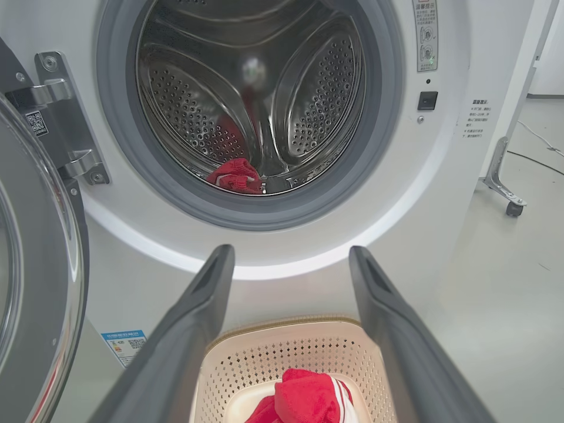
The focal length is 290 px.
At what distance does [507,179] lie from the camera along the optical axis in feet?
3.716

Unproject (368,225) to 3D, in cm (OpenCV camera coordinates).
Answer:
(12.3, 2.1, 40.2)

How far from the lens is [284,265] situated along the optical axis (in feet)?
1.394

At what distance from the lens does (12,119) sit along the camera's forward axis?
0.157 metres

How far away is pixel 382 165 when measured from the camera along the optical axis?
0.359m

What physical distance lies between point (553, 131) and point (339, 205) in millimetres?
2110

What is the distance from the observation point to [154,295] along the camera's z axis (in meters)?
0.414

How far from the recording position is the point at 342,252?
0.411 meters

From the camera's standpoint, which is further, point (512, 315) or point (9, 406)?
point (512, 315)

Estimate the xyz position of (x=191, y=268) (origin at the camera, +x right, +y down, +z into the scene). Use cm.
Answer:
(-12.2, 7.9, 39.9)

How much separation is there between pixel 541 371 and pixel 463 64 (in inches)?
22.29

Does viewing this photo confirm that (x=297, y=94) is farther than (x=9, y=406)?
Yes

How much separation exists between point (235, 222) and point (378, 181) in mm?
195

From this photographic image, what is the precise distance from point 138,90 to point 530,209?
1.206 metres

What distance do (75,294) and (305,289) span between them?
0.301 metres

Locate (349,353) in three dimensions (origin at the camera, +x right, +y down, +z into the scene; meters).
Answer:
(0.109, 0.228, 0.457)

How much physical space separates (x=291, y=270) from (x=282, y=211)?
3.69 inches

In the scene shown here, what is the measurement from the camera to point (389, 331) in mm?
67

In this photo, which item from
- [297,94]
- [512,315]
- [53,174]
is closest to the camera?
[53,174]

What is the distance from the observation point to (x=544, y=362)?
1.638 feet

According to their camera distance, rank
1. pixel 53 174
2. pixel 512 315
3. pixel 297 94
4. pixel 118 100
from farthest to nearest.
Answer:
pixel 512 315 → pixel 297 94 → pixel 118 100 → pixel 53 174

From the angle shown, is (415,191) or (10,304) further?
(415,191)

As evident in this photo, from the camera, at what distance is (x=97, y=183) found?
33.4cm
